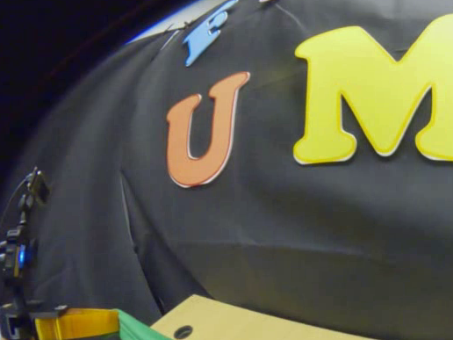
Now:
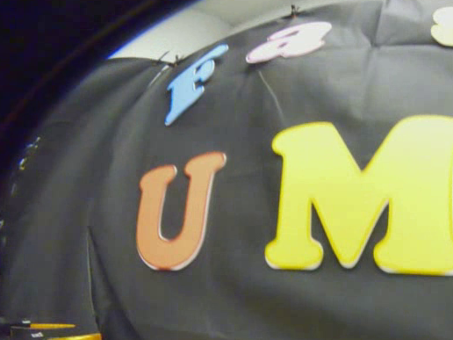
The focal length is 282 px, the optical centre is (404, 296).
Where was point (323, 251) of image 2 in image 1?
[357, 142]
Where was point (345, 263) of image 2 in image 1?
[382, 152]
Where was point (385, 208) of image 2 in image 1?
[428, 94]
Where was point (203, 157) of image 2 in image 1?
[226, 80]
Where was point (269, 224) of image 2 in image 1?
[297, 123]
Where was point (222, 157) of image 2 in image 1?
[245, 75]
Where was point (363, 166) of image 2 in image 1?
[398, 56]
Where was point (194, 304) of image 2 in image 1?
[224, 216]
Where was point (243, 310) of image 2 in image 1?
[273, 215]
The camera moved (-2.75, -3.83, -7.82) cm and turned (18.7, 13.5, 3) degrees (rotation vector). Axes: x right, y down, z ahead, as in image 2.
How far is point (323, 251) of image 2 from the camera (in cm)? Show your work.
In image 1: (357, 142)
Lens distortion: too large to triangulate
Estimated depth ≈ 45.9 cm
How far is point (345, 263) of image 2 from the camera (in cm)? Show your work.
In image 1: (382, 152)
Lens distortion: too large to triangulate
Estimated depth ≈ 45.7 cm
